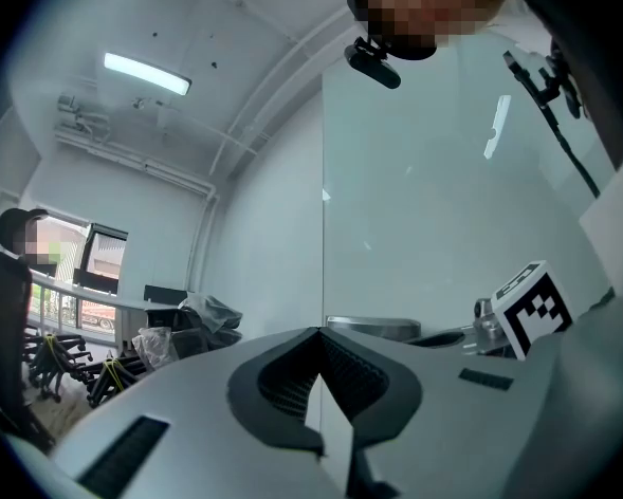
**I'm wondering how far point x=240, y=116 is from the spot seen at x=433, y=191.**
108.9 inches.

**What's the distance between point x=197, y=259 and point x=462, y=225?**
129.8 inches.

**At what distance from the camera does the spot seen at x=433, y=191 appear?**
8.2 inches.

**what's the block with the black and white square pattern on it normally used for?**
visual tracking by cameras

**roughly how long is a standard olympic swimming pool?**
50 metres

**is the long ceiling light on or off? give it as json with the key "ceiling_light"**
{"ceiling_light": "on"}

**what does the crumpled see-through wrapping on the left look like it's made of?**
it looks like thin clear plastic.

